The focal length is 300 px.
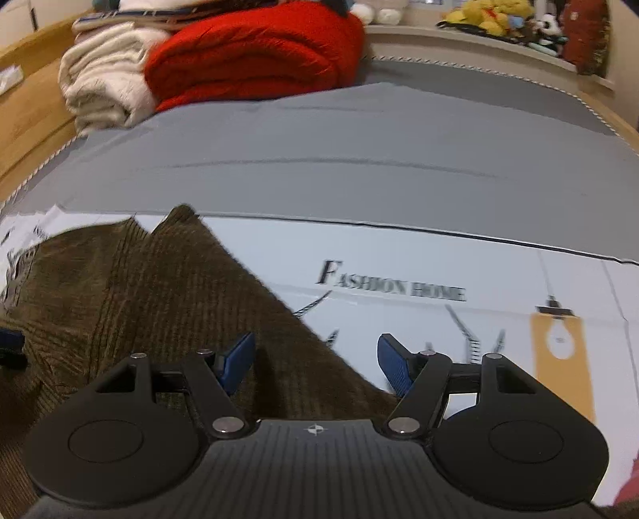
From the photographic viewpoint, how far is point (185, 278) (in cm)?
21.0

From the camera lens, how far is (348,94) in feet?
1.846

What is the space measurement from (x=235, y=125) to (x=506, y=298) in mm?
546

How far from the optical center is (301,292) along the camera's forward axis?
0.249 metres

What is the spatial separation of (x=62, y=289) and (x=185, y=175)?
25.7 cm

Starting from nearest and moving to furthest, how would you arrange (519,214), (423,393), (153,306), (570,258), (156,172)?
1. (423,393)
2. (153,306)
3. (570,258)
4. (519,214)
5. (156,172)

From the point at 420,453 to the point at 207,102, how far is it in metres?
0.837

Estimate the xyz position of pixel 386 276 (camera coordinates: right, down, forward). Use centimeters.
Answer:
(5.8, 0.6, 24.9)

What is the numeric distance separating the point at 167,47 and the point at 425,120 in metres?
0.664

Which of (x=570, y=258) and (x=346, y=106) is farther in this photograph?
(x=346, y=106)

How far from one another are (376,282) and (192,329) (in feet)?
0.490

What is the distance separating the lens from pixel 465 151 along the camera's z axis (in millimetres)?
378

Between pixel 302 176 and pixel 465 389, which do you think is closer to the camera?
pixel 465 389

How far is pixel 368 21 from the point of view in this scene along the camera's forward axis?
83.8cm

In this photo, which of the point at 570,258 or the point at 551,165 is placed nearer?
the point at 570,258

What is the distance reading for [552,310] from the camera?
200mm

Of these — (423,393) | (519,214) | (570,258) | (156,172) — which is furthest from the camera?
(156,172)

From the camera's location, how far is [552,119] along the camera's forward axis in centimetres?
49.4

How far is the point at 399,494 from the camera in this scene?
3.8cm

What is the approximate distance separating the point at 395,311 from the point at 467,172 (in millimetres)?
242

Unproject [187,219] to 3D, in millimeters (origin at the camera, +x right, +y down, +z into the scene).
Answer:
(-136, -51, 286)

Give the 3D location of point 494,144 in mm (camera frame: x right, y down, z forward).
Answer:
(288, -203, 394)

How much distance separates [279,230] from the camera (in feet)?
0.999
